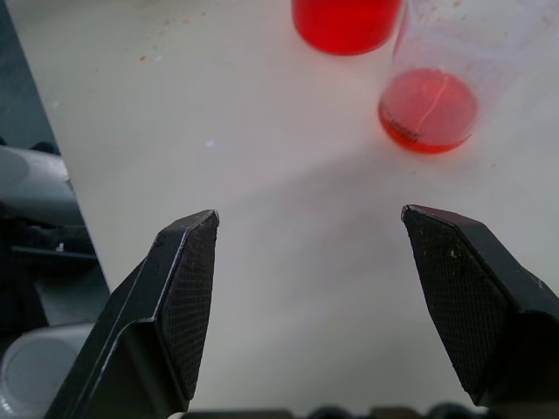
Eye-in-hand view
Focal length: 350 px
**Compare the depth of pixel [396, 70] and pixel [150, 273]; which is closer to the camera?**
Pixel [150, 273]

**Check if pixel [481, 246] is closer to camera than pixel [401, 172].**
Yes

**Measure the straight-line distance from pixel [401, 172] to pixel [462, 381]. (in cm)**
15.1 centimeters

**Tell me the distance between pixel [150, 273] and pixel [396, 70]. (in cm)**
17.6 centimeters

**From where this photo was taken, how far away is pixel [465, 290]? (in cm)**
7.0 centimeters

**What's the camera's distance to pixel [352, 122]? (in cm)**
22.5 centimeters

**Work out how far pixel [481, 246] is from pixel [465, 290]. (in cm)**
1.0 centimeters

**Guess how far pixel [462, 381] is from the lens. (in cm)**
7.2 centimeters

